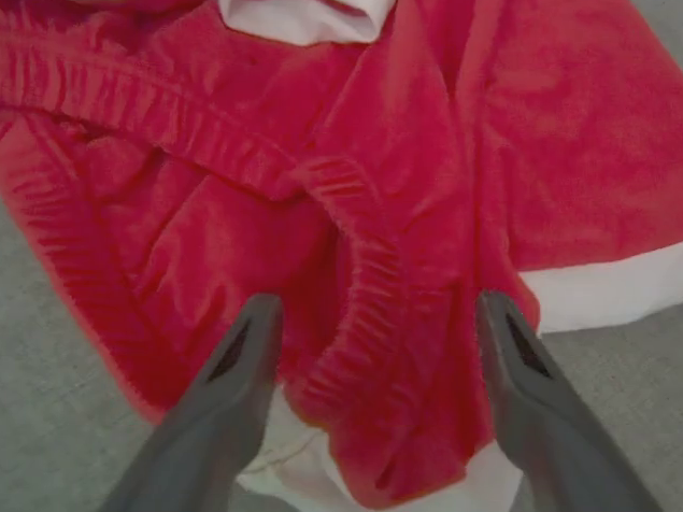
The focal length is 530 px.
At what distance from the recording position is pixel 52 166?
0.139m

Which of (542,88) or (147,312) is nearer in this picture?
(147,312)

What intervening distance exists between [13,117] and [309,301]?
9.0cm

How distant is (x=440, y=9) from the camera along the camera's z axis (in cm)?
16.9

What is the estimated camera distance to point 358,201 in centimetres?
13.3

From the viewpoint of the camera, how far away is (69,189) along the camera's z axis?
14.0 cm

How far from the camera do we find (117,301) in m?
0.134

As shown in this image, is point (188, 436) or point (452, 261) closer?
point (188, 436)

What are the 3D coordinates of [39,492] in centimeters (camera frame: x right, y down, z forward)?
(-6.6, 5.2, 12.3)

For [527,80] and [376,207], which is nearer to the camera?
[376,207]

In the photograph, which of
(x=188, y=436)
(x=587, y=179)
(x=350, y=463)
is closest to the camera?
(x=188, y=436)

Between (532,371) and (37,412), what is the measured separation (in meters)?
0.111

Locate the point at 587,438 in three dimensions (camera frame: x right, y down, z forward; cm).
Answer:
(3.3, 2.5, 7.0)

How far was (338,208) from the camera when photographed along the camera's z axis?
131 mm

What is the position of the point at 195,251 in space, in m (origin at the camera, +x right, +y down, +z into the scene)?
(-0.037, -0.001, 0.140)

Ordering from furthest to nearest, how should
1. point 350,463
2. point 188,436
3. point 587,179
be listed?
point 587,179 > point 350,463 > point 188,436

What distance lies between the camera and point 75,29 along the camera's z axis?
0.471ft

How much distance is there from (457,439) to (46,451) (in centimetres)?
9.3

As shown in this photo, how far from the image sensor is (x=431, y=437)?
122 millimetres

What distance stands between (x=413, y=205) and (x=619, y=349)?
0.074m

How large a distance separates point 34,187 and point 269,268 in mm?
60

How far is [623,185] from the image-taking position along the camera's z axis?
0.160 m

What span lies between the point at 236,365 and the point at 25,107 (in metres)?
0.103
